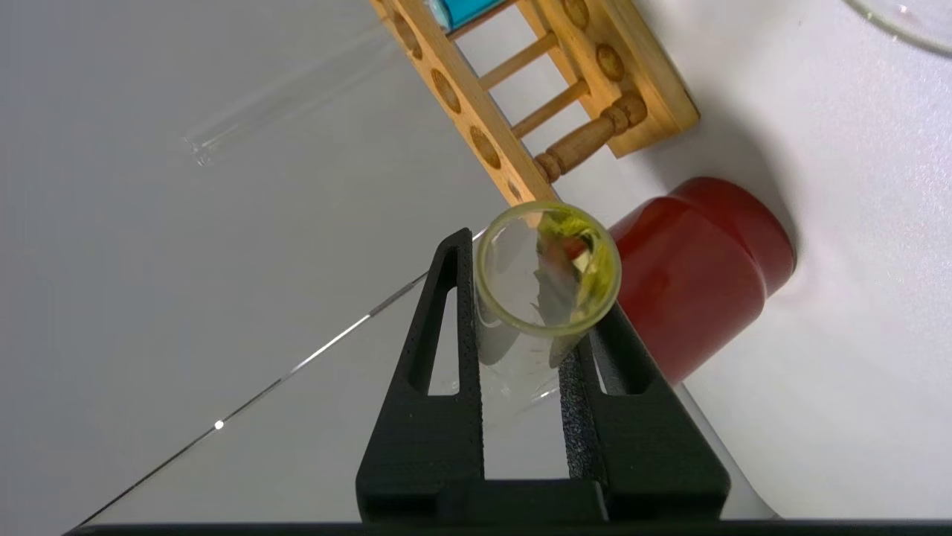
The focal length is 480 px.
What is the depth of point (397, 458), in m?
0.071
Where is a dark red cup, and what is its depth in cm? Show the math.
Position in the image: (702, 240)
Endpoints: (655, 199), (741, 329)
Apparent size = sqrt((741 - 655)^2 + (329 - 199)^2) = 156 px
Actual size: about 7.2 cm
Depth = focal length * actual size / apparent size = 480 * 7.2 / 156 = 22.2 cm
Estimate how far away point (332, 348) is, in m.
0.405
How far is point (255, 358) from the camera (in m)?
0.393
